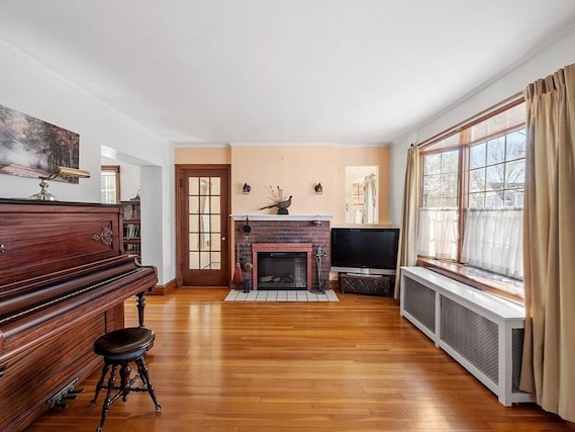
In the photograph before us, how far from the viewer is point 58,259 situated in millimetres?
1690

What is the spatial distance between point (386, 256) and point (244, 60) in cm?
349

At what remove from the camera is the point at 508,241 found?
2534 mm

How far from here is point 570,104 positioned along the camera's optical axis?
5.64 ft

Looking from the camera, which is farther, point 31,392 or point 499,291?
point 499,291

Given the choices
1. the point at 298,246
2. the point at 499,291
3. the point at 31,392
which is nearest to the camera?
the point at 31,392

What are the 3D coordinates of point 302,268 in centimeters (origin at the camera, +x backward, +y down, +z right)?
(-472, 91, 26)

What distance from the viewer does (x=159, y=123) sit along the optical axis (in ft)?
12.1

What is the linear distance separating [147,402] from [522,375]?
2656 millimetres

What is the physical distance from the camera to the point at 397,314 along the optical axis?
143 inches

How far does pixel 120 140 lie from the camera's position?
10.8 feet

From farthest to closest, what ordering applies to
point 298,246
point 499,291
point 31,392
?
point 298,246 > point 499,291 > point 31,392

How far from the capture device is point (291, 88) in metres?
2.62

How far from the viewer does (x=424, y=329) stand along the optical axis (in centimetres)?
300

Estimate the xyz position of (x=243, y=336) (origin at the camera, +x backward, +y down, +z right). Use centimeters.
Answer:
(-298, 131, -49)

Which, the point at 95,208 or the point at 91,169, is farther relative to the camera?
the point at 91,169

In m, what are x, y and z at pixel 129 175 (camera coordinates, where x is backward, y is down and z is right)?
(-5.48, -0.81, -3.16)

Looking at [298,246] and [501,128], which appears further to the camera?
[298,246]

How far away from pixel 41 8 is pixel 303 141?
11.3ft

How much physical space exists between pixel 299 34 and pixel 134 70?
1.43 meters

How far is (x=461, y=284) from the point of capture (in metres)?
2.74

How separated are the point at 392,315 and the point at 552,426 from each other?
1859mm

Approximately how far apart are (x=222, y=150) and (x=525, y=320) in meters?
4.50
